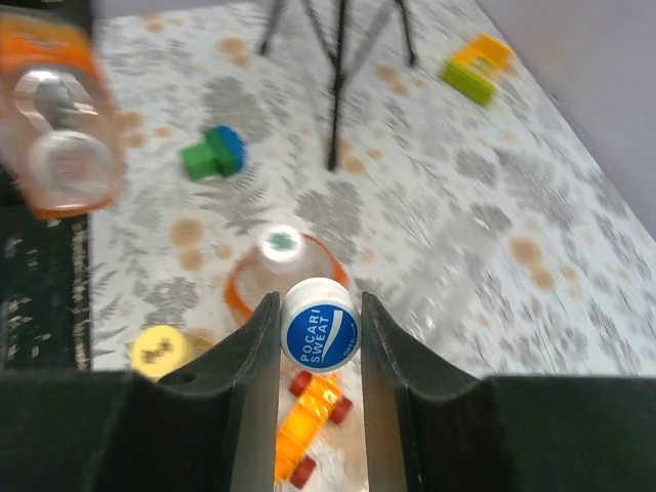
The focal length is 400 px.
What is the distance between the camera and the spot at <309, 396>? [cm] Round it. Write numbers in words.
thirty-nine centimetres
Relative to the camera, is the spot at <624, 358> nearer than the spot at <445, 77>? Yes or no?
yes
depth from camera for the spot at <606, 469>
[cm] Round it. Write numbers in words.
three centimetres
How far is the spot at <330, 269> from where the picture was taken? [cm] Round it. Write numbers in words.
thirty-two centimetres
